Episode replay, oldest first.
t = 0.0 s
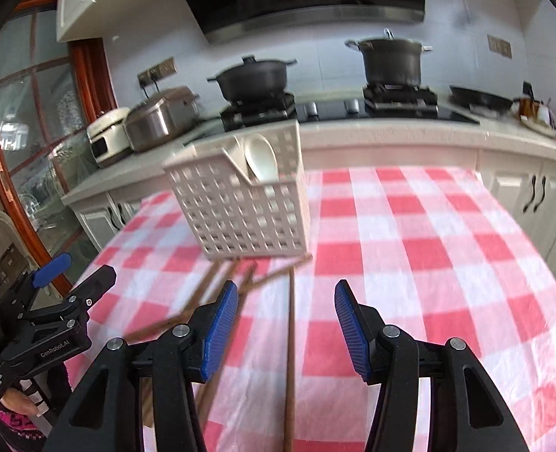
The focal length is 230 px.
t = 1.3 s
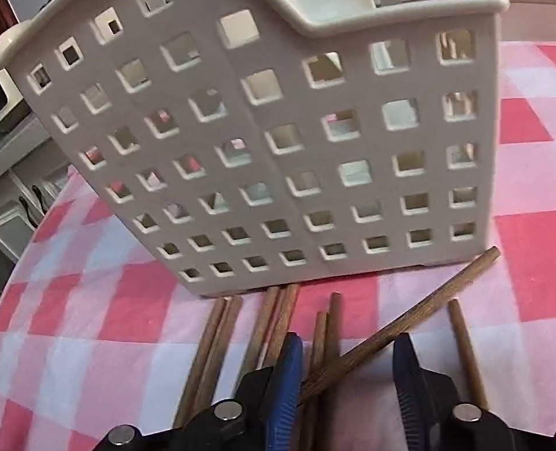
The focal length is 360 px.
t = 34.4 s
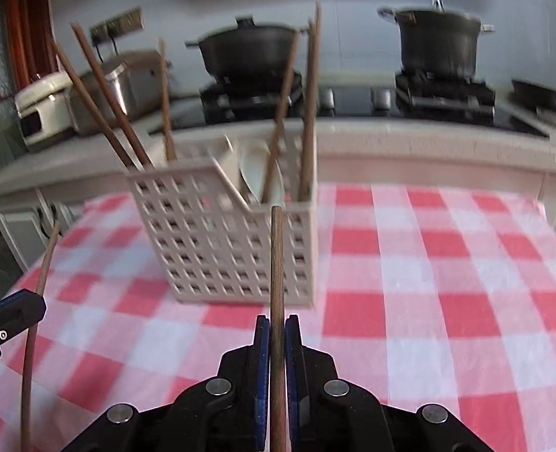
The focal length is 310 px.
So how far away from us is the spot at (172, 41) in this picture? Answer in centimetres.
94.2cm

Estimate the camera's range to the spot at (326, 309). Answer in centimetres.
28.1cm

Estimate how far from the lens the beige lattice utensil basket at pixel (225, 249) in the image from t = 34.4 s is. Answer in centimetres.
25.8cm

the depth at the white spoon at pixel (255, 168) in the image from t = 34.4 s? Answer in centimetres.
28.4cm

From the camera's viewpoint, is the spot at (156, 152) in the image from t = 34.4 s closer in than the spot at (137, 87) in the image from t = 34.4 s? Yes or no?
Yes

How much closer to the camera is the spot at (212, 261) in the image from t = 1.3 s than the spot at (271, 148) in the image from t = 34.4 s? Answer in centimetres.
11.9cm

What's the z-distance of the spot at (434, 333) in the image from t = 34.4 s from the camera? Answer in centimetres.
23.9cm

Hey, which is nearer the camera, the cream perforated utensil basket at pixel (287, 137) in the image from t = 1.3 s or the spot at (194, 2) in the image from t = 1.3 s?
The spot at (194, 2) in the image from t = 1.3 s

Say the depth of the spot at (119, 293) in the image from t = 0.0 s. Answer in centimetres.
29.4cm

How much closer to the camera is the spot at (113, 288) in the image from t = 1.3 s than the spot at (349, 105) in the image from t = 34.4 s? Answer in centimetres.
36.1cm

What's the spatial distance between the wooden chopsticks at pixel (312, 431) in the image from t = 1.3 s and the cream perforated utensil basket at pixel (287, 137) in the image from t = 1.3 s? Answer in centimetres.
10.2cm

